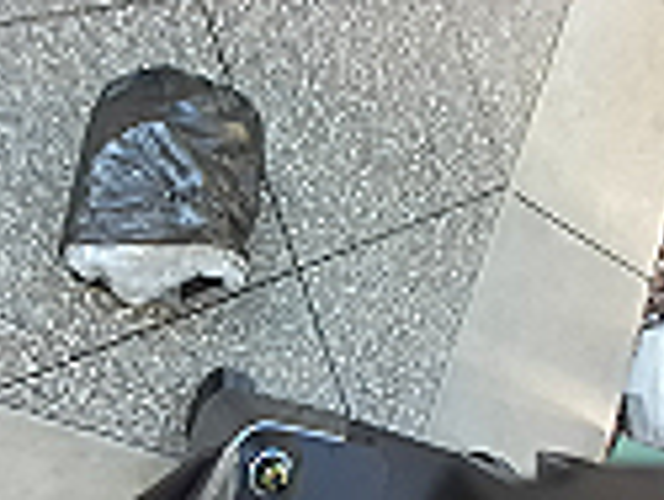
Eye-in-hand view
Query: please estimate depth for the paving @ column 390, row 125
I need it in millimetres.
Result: 1060
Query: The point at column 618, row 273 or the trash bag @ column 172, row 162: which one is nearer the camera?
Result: trash bag @ column 172, row 162
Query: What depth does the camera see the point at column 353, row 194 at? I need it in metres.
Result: 1.009
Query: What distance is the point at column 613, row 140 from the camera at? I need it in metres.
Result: 1.342
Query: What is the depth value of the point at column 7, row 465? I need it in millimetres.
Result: 721
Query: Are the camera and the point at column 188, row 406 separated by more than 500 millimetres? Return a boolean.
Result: True
